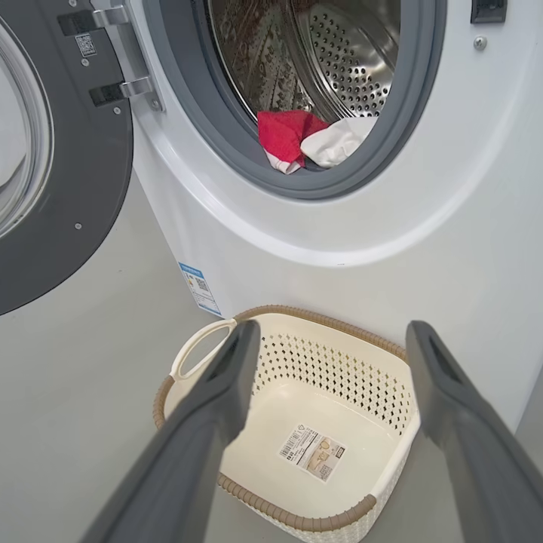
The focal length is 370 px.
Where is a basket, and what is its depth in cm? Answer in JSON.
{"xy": [312, 462], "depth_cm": 47.0}
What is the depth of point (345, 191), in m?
0.384
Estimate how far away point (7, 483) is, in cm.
50.9
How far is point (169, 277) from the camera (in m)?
0.865
